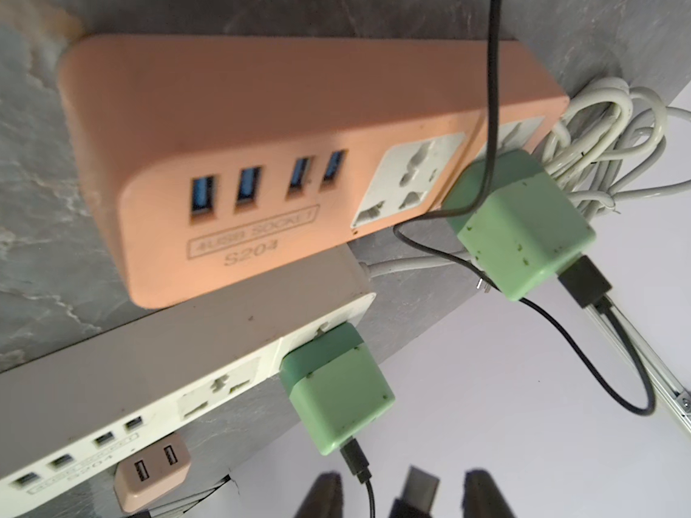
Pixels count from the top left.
> Going 1.3 centimeters along the direction the fingers point: short of the white power strip @ (30, 430) still? (yes/no)
yes
> does the tool need to go right to center on the white power strip @ (30, 430)
(yes/no)
no
> Is the gripper pointing at the green adapter @ (528, 233) tightly enough, meaning within 4 centimeters? (yes/no)
no
> Teleop check — nudging the hand 3 centimeters forward, would it still be short of the green adapter @ (528, 233)? (yes/no)
yes
